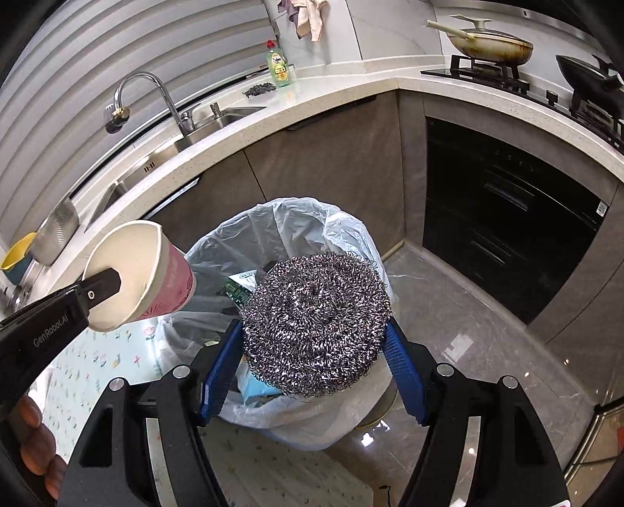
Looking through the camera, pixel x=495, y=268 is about 0.69 meters away.
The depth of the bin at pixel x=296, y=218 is 0.30 meters.
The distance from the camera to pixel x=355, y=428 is 0.69 meters.
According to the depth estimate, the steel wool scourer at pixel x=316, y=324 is 0.10 meters from the camera.
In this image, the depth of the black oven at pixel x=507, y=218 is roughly 0.54 meters.
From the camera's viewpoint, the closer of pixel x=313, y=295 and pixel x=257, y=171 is pixel x=313, y=295.
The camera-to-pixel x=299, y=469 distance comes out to 0.26 meters.
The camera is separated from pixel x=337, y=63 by 0.66 meters.
